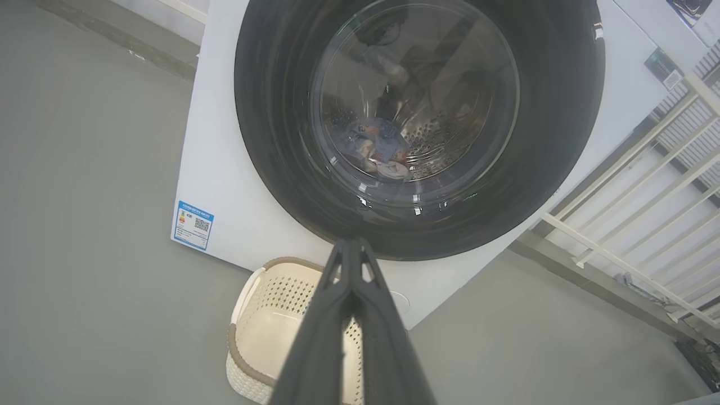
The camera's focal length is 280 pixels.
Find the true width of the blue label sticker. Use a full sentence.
The blue label sticker measures 6.7 cm across.
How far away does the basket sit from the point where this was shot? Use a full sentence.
The z-distance from the camera to the basket is 57.7 cm.
